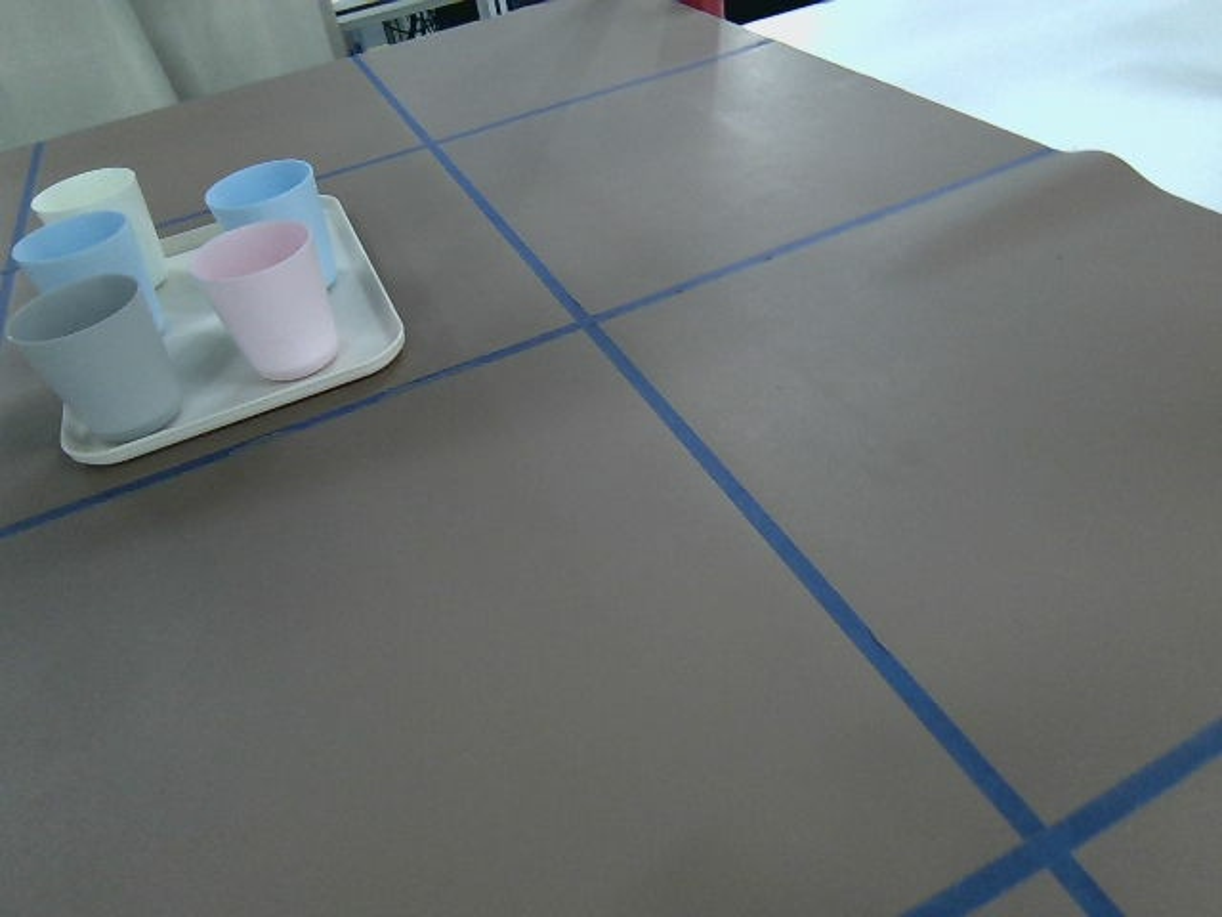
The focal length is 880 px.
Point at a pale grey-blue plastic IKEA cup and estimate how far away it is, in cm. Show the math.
Position in the image: (86, 335)
Edge pixels: (62, 287), (128, 440)
Span in the image = sqrt((128 - 62)^2 + (440 - 287)^2) = 167 px
Physical span ≈ 10.1 cm
Depth = focal length * physical span / span in the image = 880 * 10.1 / 167 = 53.2 cm
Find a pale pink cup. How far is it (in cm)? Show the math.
Position in the image: (260, 277)
Edge pixels: (242, 226), (289, 380)
Span in the image = sqrt((289 - 242)^2 + (380 - 226)^2) = 161 px
Physical span ≈ 10.4 cm
Depth = focal length * physical span / span in the image = 880 * 10.4 / 161 = 56.8 cm
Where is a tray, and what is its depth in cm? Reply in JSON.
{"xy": [226, 392], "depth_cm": 58.0}
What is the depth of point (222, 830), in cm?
34.4
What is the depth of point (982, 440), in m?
0.450
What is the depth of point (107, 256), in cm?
59.5
